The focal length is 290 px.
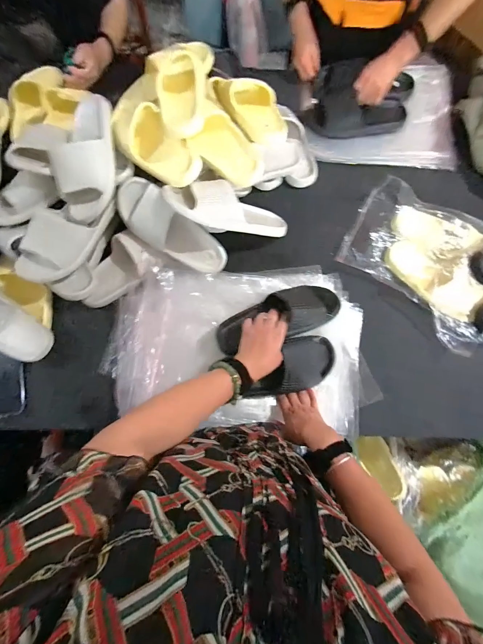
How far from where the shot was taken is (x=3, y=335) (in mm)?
625

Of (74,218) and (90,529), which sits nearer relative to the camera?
(90,529)

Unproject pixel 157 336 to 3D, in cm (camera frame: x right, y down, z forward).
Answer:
(-18.0, 3.1, 61.5)

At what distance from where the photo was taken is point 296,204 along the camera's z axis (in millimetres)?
753

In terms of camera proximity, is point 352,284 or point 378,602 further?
point 352,284

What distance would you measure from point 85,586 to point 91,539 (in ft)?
0.153

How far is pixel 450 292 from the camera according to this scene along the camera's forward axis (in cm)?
63.1

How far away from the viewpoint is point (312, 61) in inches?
30.77

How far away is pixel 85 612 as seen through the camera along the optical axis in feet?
0.504

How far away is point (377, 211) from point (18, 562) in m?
0.840

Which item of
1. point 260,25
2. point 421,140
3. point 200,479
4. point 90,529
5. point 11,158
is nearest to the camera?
point 90,529

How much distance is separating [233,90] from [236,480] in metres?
0.739

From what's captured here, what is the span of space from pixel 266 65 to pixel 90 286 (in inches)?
49.06

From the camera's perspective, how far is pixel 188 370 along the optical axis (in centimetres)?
60.8

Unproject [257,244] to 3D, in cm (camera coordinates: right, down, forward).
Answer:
(4.0, -19.2, 71.2)

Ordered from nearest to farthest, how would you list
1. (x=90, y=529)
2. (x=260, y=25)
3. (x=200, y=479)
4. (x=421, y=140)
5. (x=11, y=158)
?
1. (x=90, y=529)
2. (x=200, y=479)
3. (x=11, y=158)
4. (x=421, y=140)
5. (x=260, y=25)

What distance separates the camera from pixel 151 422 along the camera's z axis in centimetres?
37.7

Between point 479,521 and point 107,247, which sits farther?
point 479,521

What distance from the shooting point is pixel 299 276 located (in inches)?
26.06

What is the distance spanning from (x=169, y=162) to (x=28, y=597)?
664mm

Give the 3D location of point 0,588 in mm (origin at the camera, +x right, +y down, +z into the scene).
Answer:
(-135, 149, 160)

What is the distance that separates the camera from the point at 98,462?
0.274 m

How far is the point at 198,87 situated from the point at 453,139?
0.671 metres
